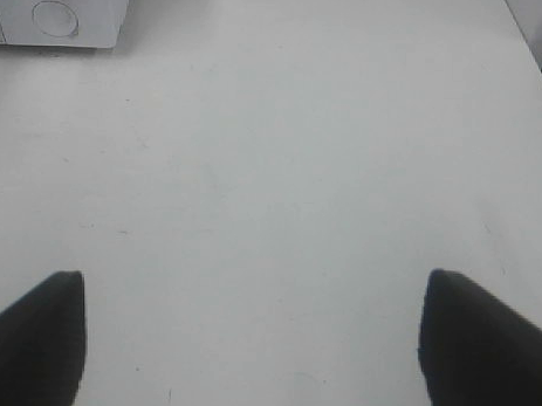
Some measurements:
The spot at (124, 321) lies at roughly 0.369m from the camera.
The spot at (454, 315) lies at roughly 0.108m from the camera.
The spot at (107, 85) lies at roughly 0.490m from the camera.
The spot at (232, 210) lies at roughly 0.424m from the camera.
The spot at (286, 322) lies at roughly 0.376m from the camera.
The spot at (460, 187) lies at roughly 0.454m from the camera.
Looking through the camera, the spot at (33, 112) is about 0.466m away.
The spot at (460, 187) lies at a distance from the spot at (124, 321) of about 0.265m.
